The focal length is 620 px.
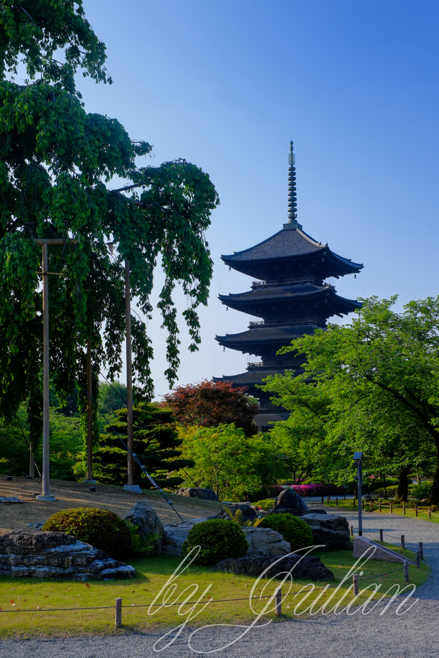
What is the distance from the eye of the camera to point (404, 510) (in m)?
26.4

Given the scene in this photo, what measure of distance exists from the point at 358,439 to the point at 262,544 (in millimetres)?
12607

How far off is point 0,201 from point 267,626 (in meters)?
10.8

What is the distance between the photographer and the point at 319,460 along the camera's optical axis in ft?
93.9

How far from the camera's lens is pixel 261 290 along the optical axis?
47.6 meters

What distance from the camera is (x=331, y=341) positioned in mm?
26859

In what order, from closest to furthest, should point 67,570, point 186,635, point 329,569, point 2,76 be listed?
point 186,635, point 67,570, point 329,569, point 2,76

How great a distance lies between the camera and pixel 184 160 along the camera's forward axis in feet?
57.4

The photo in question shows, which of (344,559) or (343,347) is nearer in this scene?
(344,559)

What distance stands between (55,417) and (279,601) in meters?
29.8

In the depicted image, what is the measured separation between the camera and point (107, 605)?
8836 millimetres

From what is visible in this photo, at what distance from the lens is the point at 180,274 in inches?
687

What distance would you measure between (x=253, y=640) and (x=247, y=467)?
17560 mm

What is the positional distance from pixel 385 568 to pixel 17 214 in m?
11.2

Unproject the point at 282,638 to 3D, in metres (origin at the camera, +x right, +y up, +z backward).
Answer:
(0.80, -3.92, -7.86)

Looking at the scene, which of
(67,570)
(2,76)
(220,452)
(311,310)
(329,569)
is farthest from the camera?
(311,310)

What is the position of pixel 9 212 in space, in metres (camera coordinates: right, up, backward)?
(-4.84, 2.70, -14.35)

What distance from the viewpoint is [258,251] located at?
157 feet

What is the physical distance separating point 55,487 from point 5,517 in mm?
4044

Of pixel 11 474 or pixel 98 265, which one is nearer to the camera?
pixel 98 265

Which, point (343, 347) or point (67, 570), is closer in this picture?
point (67, 570)

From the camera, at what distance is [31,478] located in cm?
1897

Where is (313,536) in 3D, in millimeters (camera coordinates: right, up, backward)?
(2197, -4885, -14578)
